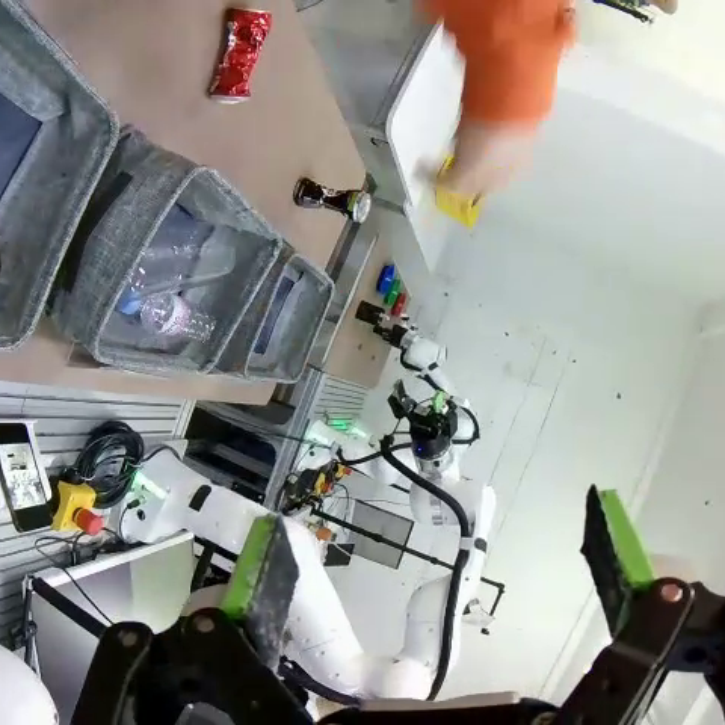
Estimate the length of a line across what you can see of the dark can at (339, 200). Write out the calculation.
True span ≈ 14.3 cm
Edge pixels: (294, 187), (370, 209)
Span in pixels = √((370 - 294)² + (209 - 187)²) = 79 px
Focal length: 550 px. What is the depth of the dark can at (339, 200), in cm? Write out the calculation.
Depth = focal length · true span / span in pixels = 550 · 14.3 / 79 = 99.6 cm
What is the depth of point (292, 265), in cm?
100.6
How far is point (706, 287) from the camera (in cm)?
312.0
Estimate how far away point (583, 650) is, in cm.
326.7
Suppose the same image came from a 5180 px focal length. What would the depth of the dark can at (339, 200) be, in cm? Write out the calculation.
Depth = focal length · true span / span in pixels = 5180 · 14.3 / 79 = 937.6 cm
